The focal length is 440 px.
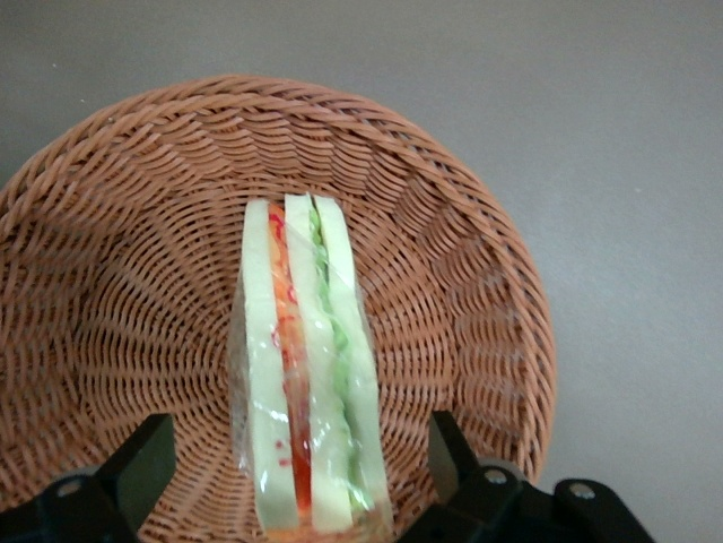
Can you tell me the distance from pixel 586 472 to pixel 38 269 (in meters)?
0.335

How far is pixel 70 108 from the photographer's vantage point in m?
0.246

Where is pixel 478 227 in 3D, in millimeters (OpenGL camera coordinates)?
(53, 23, -204)

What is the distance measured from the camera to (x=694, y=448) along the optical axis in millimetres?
277

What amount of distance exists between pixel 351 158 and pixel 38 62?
0.187 m

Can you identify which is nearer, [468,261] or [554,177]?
[468,261]

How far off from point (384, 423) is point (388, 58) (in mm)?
209

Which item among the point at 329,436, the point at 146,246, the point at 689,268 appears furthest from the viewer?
the point at 689,268

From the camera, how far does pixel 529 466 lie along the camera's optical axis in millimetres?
213

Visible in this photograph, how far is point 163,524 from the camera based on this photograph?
0.248 m

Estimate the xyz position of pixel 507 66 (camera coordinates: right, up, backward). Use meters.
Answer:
(0.083, 0.123, -0.253)

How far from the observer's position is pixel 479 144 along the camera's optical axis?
256 millimetres

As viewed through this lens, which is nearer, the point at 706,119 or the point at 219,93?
the point at 219,93

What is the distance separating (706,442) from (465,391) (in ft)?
0.551

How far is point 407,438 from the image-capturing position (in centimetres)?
25.4

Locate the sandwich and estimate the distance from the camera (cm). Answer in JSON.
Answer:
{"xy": [306, 375], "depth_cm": 16.9}

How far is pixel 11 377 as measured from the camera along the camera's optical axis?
22.2cm

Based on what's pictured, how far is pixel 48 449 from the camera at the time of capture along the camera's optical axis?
23.4 cm
